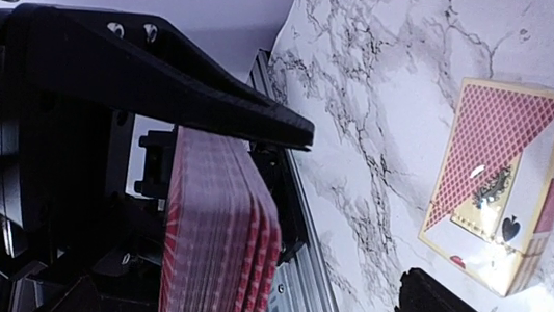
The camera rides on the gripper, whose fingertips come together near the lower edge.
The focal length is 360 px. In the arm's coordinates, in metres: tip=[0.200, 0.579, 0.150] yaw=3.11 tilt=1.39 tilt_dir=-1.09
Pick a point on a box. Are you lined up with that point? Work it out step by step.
Box: at (506, 171)
Going straight down, the gripper lands at: (251, 298)
Offset right in the picture ≈ 0.027 m
Offset up in the picture ≈ 0.042 m
Picture right, in the arm's axes = (cos(yaw), sin(yaw)) = (cos(3.11), sin(3.11)) = (-1.000, 0.032)
Picture up, in the arm's axes = (-sin(yaw), cos(yaw)) = (-0.032, -1.000)
Move = offset right × picture right + offset up × picture up = 0.027 × (-1.000, 0.032) + 0.042 × (-0.032, -1.000) = (-0.028, -0.041) m
Target = tip + move = (0.200, 0.579) + (-0.028, -0.041) = (0.172, 0.538) m
Distance to move = √((-0.028)² + (-0.041)²) = 0.050 m
Lined up (within 0.02 m)? 0.050 ≥ 0.02, so no
